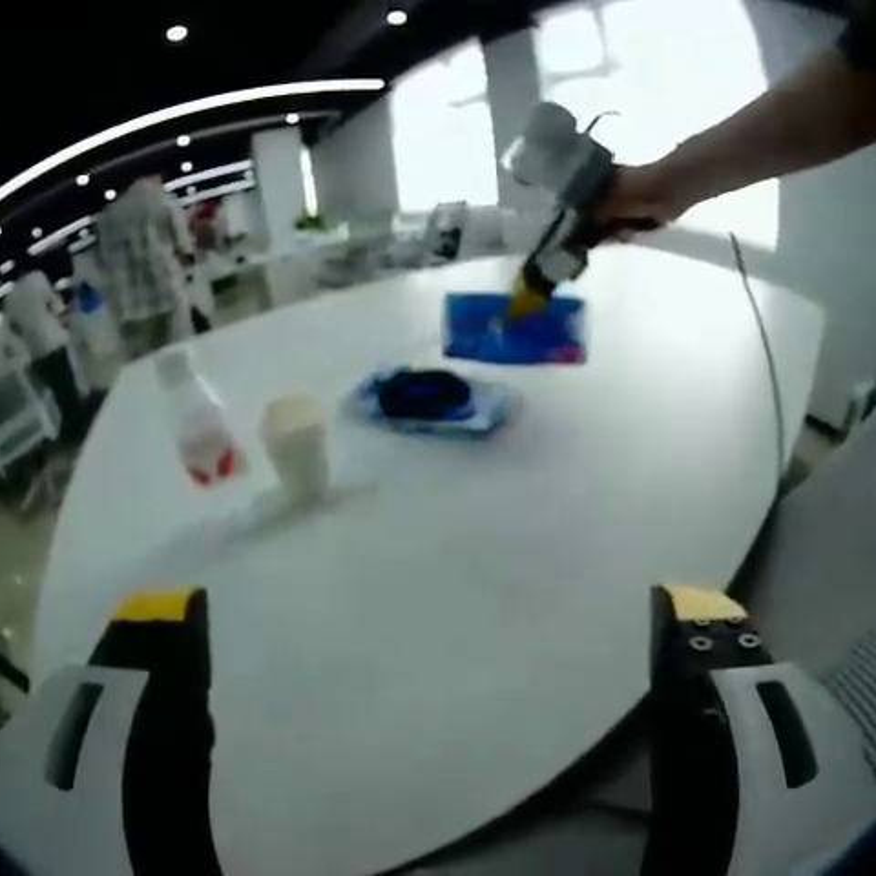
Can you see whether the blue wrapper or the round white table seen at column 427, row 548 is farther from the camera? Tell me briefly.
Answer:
The blue wrapper, it's more distant.
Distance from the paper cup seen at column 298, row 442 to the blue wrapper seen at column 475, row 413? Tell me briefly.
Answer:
Close to 0.208 meters.
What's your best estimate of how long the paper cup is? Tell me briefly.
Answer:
My estimate is 0.105 meters.
